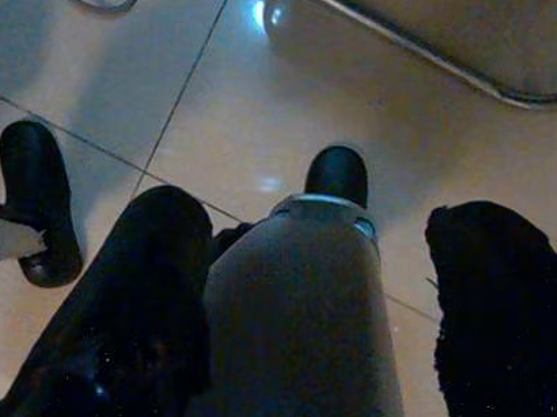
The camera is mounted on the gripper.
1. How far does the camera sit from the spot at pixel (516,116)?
22 inches
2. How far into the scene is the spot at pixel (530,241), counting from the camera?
3 inches
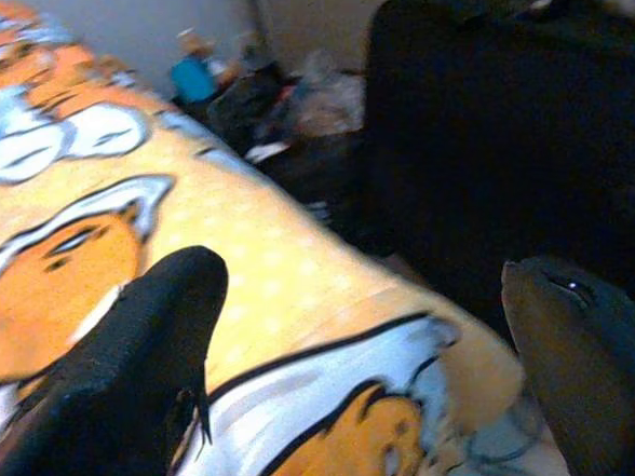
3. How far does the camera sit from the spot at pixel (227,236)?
12 inches
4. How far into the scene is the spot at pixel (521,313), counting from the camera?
4 inches
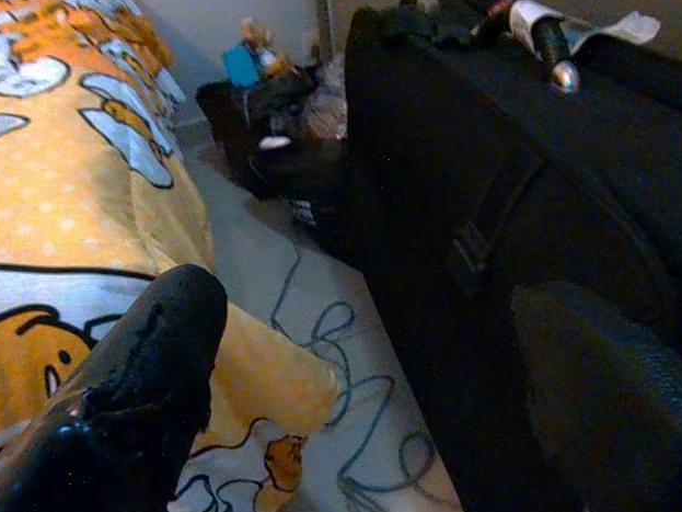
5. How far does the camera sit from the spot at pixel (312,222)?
41 inches
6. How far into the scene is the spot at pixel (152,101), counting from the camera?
27 inches
